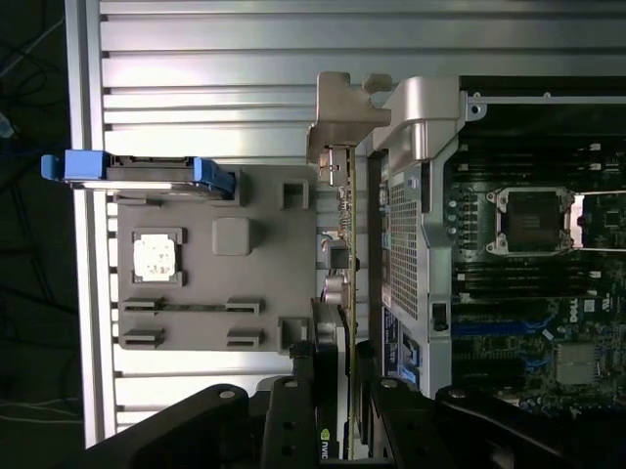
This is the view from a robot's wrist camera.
which of the spot at <44, 62> and the spot at <608, 25> does the camera see from farther away
the spot at <44, 62>

Would the spot at <20, 373> be farther from the viewpoint than the spot at <268, 296>?
yes

Looking at this photo, what's the depth of the spot at <574, 363>?
approximately 420 millimetres

How much distance separates the camera from the spot at <197, 101>?
approximately 426 millimetres

Given 700 millimetres, is the spot at <496, 176> nearer the camera than that?
yes

